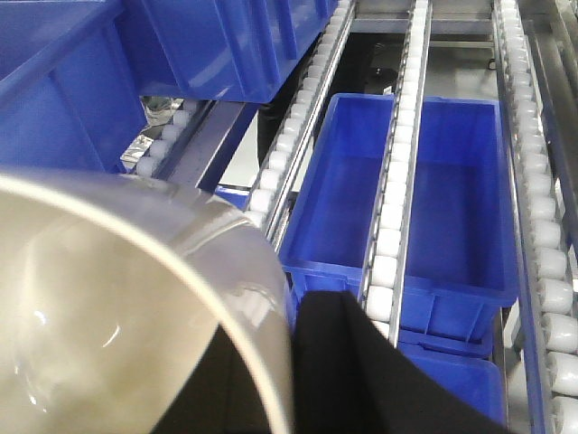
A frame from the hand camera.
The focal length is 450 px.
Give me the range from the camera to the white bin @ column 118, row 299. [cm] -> 15.5
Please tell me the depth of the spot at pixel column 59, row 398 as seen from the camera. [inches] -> 5.9
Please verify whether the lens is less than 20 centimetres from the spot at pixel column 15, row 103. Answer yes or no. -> no
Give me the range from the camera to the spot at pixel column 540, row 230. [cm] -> 45.0
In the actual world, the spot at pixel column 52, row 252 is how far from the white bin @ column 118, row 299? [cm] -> 2.6
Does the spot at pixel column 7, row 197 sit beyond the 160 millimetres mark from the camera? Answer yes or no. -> no
